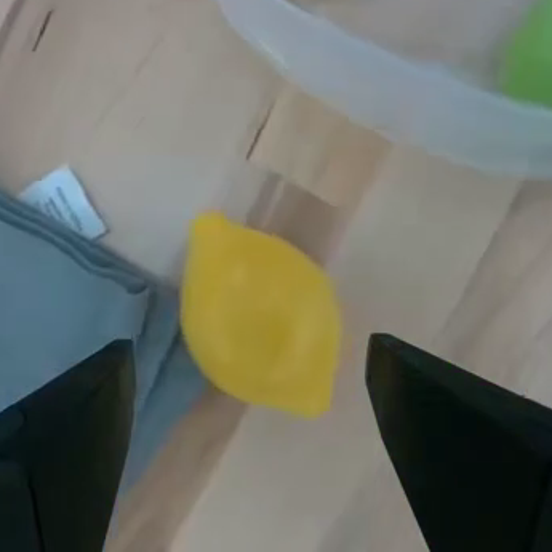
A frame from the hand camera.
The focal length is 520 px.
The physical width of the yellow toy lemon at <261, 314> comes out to 4.3 cm.
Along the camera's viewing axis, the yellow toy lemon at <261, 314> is 13.0 cm out.
